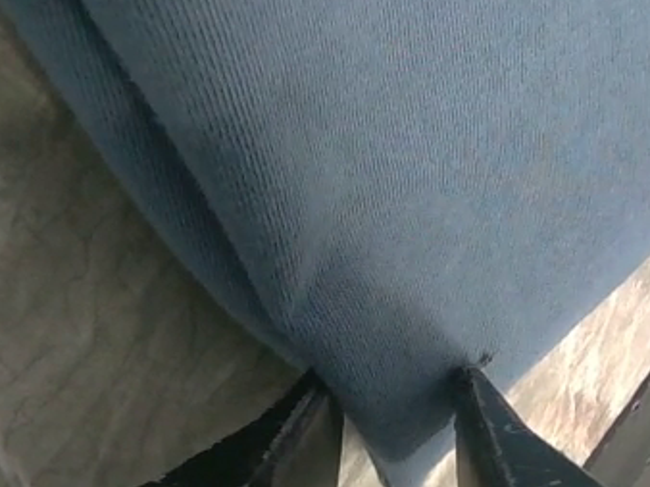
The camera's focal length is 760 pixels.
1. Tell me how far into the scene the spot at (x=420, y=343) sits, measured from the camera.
about 5.9in
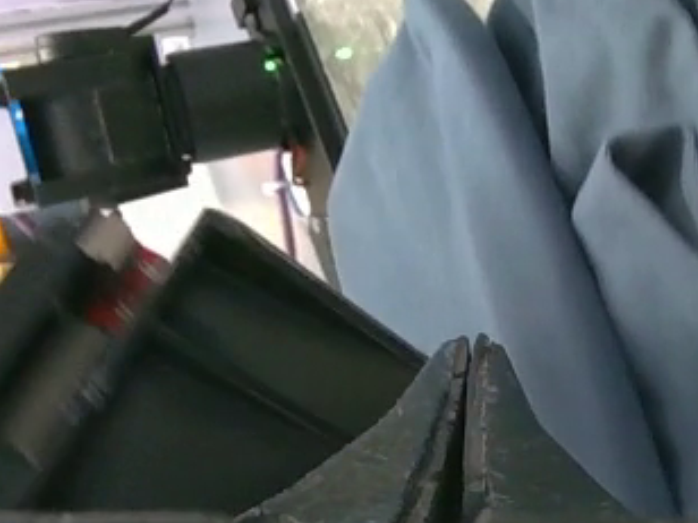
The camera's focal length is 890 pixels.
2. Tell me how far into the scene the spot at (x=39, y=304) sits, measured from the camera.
about 6.6in
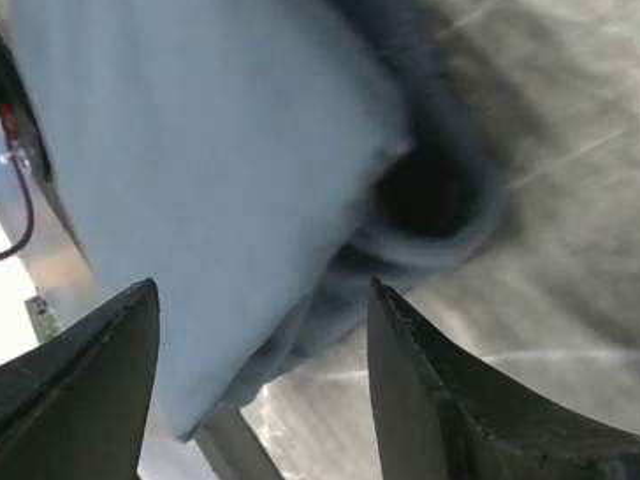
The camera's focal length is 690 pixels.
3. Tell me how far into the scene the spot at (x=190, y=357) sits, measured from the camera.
about 9.1in
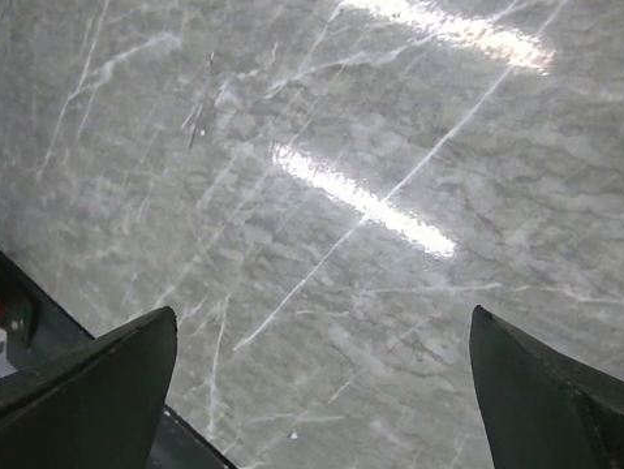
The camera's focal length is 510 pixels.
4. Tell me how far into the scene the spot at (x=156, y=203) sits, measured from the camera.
about 17.5in
